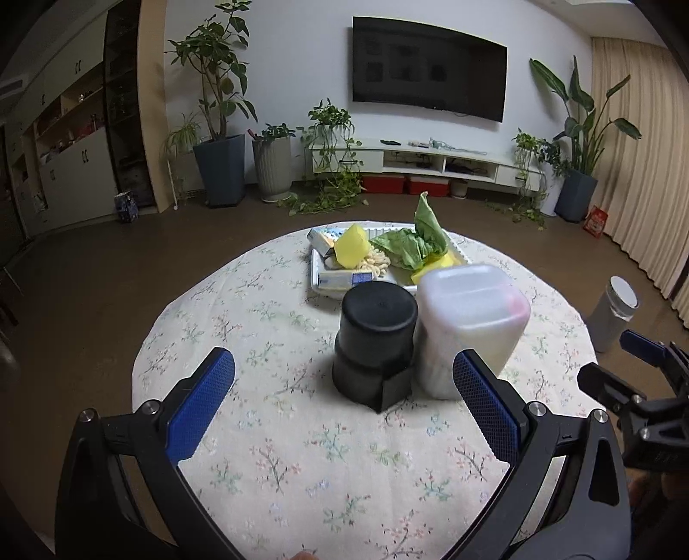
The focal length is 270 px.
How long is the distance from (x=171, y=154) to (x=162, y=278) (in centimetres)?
130.6

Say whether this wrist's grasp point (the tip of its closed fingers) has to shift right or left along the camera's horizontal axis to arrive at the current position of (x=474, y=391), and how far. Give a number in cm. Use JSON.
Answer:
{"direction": "right", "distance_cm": 5.1}

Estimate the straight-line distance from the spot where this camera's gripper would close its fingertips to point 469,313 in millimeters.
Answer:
133

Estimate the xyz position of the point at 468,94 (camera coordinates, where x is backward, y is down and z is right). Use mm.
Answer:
(-1651, -1497, 1051)

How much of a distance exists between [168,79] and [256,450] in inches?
109.24

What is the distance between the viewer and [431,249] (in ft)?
1.30

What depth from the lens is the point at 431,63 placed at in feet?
4.97

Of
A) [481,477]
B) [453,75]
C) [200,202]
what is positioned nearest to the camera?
[481,477]

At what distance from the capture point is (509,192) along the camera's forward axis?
2.08 metres

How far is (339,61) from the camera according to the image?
1.56 m

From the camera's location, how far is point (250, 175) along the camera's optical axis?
6.862 ft

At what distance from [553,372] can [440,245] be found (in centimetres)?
26.4

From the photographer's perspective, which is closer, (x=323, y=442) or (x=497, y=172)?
(x=323, y=442)

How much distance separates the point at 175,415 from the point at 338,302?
33.7 centimetres

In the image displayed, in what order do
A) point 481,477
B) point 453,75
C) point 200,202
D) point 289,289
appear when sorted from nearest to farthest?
1. point 481,477
2. point 289,289
3. point 453,75
4. point 200,202

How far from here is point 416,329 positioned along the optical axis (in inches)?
9.97

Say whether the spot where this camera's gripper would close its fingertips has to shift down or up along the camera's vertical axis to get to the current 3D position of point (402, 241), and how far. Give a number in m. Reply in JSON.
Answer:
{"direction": "up", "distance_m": 0.089}

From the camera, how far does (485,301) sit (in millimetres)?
215

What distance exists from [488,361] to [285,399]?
0.702 feet

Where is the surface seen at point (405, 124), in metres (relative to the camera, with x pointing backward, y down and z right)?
(-1.891, -1.233, 0.522)

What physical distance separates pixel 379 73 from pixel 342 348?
84.16 inches

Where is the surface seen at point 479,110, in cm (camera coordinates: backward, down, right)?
(-172.0, -140.4, 117.2)

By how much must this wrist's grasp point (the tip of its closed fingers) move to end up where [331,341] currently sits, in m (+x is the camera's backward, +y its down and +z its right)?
(-0.204, 0.050, -0.013)

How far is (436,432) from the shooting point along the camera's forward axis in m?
0.23

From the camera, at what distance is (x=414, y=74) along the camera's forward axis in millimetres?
1592

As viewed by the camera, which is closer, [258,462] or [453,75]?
[258,462]

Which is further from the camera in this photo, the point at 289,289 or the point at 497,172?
the point at 497,172
